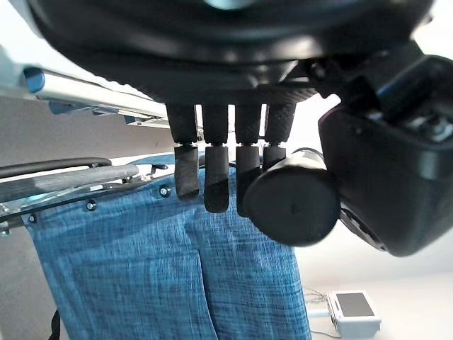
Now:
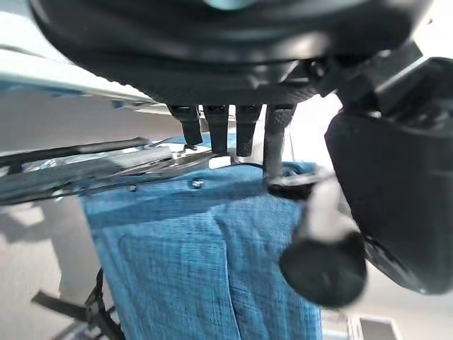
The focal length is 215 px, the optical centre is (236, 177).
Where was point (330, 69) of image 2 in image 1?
on the gripper
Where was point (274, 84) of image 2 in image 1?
on the gripper
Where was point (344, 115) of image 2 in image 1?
on the gripper
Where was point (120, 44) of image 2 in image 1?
on the gripper
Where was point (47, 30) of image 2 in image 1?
on the gripper
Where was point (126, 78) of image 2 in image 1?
on the gripper
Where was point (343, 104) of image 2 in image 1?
on the gripper
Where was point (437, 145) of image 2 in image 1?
on the gripper
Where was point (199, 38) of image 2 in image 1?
on the gripper
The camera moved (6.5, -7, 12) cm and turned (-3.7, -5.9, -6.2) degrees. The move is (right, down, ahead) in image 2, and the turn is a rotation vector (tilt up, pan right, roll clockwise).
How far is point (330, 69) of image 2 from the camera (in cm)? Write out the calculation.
Same point in image 1: it moves with the camera, so can't triangulate
Estimated depth: about 7.1 cm
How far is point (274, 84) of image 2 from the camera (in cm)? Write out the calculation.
Same point in image 1: it moves with the camera, so can't triangulate
Estimated depth: about 8.2 cm
